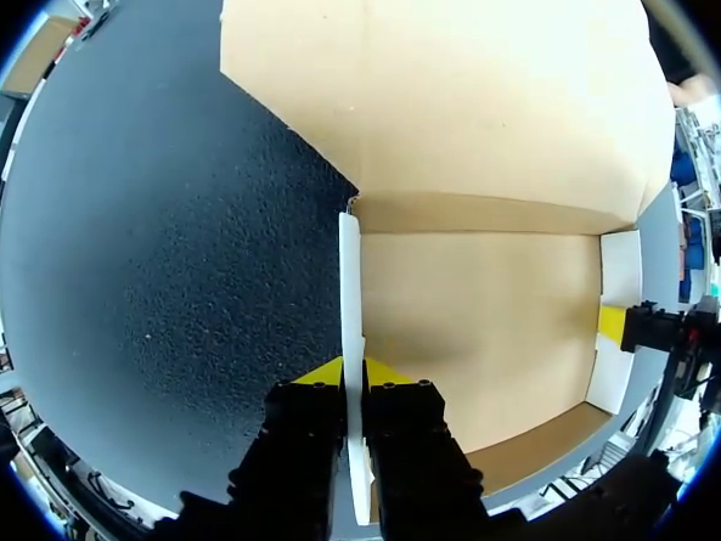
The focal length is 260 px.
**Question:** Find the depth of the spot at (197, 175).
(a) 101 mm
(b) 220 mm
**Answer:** a

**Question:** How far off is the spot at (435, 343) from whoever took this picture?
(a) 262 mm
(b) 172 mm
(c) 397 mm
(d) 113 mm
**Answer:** d

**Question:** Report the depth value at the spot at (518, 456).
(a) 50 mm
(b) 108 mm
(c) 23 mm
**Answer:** b

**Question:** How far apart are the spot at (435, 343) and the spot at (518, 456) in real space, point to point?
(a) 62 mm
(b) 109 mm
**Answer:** b

